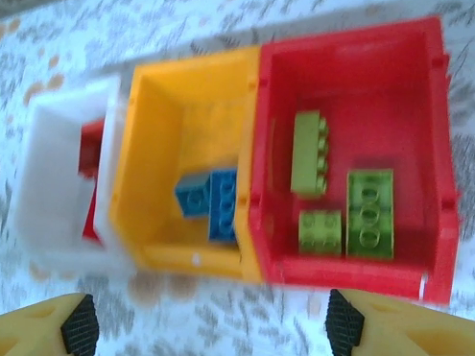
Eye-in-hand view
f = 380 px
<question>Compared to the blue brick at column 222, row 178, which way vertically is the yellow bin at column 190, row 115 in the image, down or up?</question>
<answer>up</answer>
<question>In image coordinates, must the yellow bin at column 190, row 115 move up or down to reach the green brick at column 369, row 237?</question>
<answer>down</answer>
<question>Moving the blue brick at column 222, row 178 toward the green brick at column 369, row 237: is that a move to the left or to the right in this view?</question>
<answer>right</answer>
